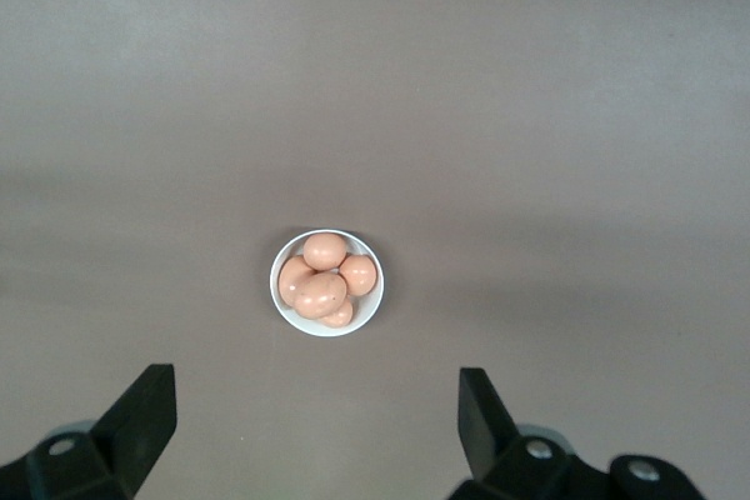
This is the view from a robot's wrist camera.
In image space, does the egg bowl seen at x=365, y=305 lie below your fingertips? No.
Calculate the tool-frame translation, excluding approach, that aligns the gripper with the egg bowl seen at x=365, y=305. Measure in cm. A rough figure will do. You'd move 3 centimeters right and 9 centimeters down.
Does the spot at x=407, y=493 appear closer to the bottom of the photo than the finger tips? Yes.
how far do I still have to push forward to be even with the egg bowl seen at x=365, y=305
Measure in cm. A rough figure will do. 35 centimeters in the pointing direction.
